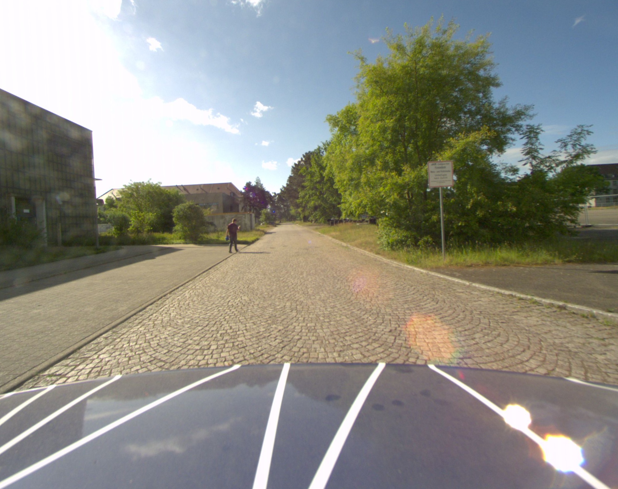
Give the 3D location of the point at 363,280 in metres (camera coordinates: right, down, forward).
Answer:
(1.40, 0.94, 7.74)

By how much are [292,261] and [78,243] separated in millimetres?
17327

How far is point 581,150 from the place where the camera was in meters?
9.49

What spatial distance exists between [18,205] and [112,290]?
19.4 metres

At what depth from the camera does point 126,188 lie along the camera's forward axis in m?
31.6

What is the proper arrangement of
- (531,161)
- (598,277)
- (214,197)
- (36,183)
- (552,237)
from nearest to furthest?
(598,277) < (552,237) < (531,161) < (36,183) < (214,197)

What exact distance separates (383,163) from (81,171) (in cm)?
2489

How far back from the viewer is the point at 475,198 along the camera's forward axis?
959 cm

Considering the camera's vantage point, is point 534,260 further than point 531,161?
No

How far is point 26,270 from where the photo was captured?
396 inches

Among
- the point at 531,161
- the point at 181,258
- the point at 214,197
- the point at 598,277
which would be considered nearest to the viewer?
the point at 598,277

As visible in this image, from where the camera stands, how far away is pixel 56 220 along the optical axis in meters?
19.7

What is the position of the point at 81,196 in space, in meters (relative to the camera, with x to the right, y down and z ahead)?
(-19.43, -4.09, 22.22)

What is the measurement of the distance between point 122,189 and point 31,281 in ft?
92.1

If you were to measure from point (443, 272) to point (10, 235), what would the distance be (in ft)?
65.4

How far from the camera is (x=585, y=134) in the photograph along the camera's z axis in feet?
30.1

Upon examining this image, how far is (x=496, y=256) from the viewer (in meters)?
8.74

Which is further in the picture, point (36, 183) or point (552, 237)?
point (36, 183)

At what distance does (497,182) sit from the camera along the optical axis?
10.4 meters

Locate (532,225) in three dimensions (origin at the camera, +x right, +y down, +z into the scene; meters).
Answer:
(7.45, -0.68, 10.08)

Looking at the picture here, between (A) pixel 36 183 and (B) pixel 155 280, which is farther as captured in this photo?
(A) pixel 36 183

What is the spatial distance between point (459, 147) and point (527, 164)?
381cm

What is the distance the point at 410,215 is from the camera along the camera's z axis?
37.4 feet
